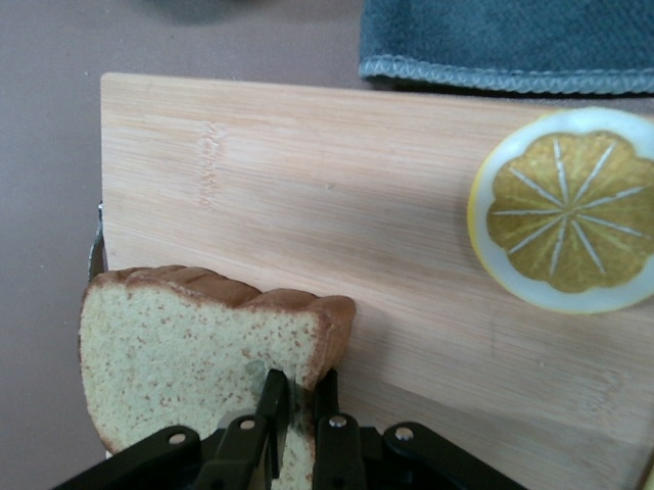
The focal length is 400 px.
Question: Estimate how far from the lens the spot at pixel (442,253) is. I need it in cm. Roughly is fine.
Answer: Approximately 13 cm.

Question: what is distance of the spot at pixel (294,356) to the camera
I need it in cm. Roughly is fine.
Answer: I'd estimate 14 cm.

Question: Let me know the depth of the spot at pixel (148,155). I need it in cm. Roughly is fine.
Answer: It's 18 cm away.

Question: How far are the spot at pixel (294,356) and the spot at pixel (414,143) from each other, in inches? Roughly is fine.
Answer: Around 3 in, point to point.

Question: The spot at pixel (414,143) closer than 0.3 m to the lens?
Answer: Yep

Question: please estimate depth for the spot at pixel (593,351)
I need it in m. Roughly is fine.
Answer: Maybe 0.12 m.

